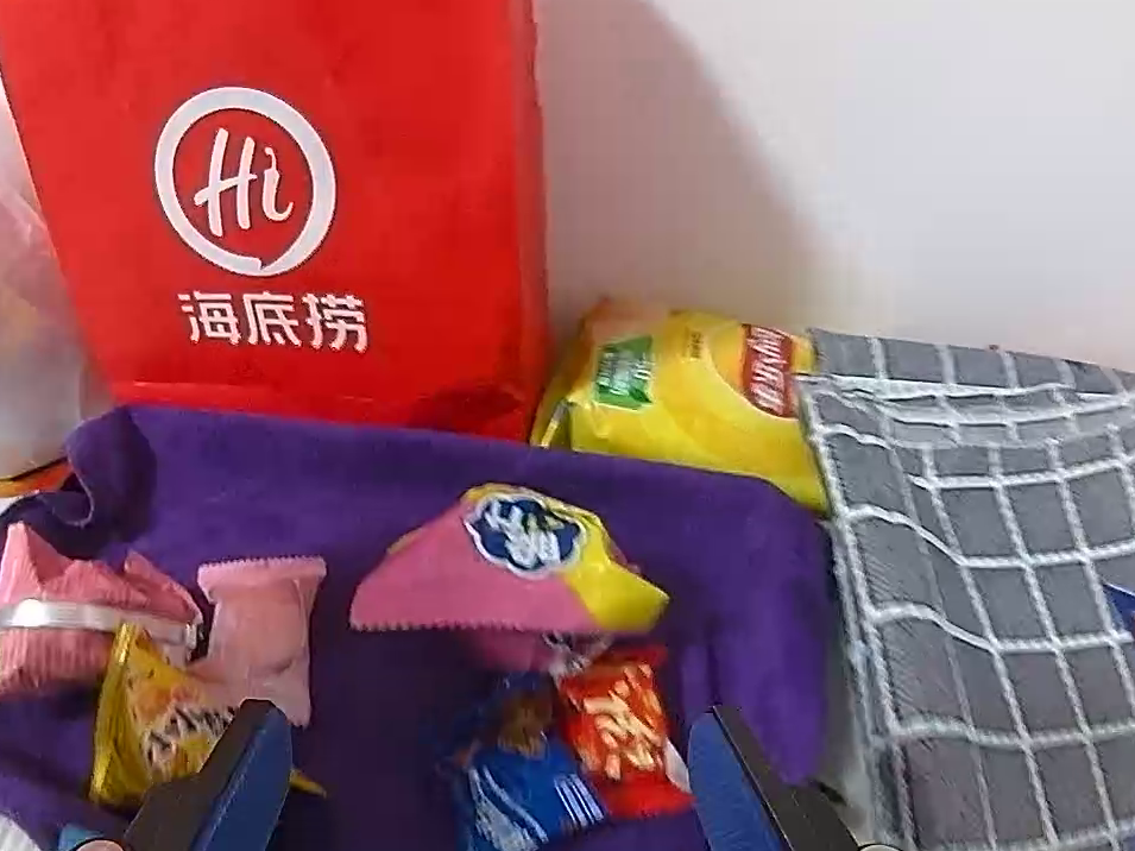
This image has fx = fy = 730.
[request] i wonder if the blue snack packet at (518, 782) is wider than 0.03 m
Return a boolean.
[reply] True
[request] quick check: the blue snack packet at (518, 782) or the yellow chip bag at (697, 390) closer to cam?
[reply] The blue snack packet is in front.
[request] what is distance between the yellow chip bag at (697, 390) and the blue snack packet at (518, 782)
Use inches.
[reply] Estimated: 7.9 in.
